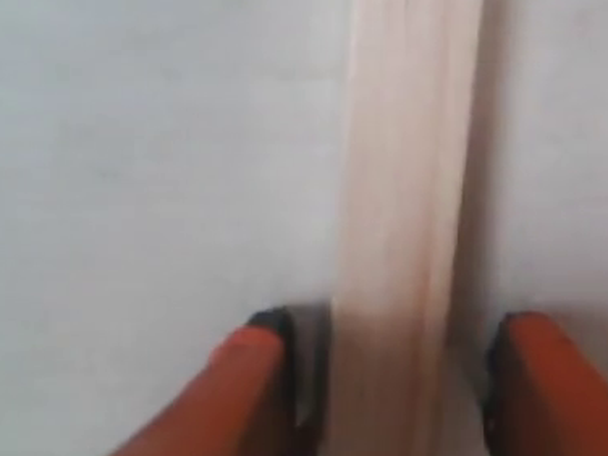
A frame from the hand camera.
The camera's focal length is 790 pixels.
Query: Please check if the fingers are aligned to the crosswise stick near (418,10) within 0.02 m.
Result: nope
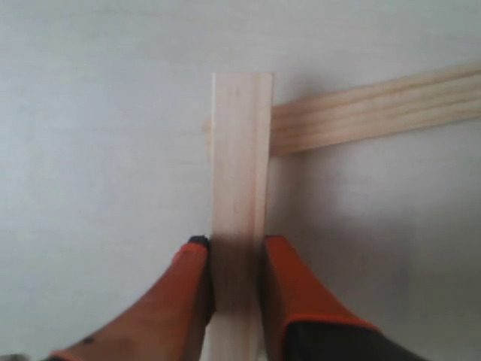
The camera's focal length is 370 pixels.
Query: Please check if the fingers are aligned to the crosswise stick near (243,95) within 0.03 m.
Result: nope
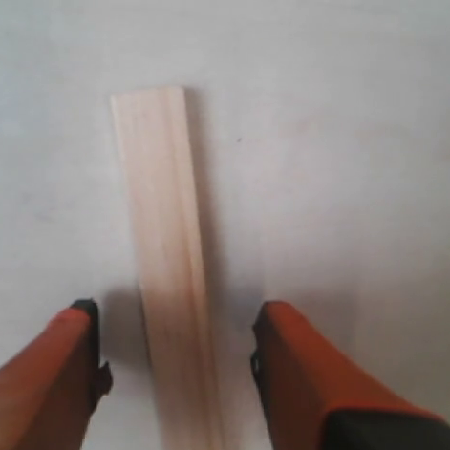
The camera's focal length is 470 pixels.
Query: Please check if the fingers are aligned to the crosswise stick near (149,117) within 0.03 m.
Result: nope
